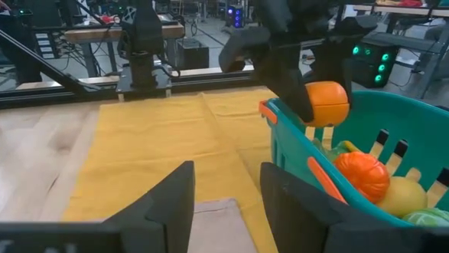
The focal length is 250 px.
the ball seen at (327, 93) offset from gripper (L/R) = 11.9 centimetres right
